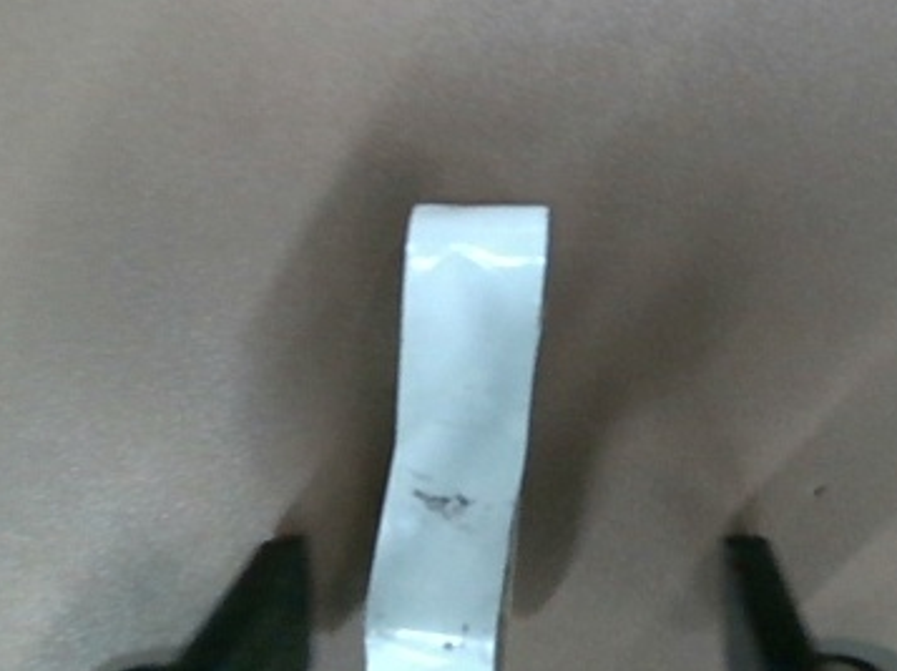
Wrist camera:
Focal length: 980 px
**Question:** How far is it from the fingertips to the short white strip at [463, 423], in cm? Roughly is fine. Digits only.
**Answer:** 5

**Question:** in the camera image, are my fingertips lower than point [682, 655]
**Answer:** no

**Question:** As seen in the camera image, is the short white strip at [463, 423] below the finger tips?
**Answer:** no

